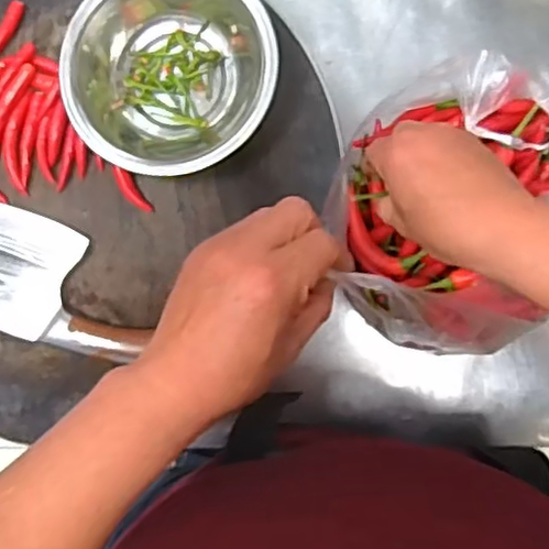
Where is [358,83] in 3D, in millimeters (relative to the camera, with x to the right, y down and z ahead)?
(73, -170, 637)

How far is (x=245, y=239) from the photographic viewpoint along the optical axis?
38.3 centimetres

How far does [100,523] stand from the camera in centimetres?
34.0

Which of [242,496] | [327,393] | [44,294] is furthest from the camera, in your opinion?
[327,393]

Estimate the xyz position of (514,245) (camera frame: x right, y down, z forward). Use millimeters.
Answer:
(124, -16, 396)

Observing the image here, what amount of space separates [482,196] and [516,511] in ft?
0.53

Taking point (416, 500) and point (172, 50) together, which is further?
point (172, 50)

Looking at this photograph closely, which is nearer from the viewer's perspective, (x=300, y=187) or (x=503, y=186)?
(x=503, y=186)

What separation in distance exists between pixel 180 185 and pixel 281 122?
92mm

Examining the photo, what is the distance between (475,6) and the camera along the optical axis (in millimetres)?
635

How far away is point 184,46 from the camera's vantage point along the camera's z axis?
0.55 metres

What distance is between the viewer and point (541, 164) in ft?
1.89

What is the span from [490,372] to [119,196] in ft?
1.09

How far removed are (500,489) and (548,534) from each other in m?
0.04

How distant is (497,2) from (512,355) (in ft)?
0.99

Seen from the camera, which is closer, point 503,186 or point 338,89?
point 503,186

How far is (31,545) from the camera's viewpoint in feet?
1.05

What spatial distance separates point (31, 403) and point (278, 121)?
0.29 metres

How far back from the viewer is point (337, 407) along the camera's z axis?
0.61 m

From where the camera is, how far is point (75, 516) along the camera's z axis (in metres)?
0.33

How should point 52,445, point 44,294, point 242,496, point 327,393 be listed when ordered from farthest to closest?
1. point 327,393
2. point 44,294
3. point 242,496
4. point 52,445

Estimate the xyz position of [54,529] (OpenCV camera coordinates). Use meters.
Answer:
(-0.101, 0.117, 0.326)

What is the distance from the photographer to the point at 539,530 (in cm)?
35.7
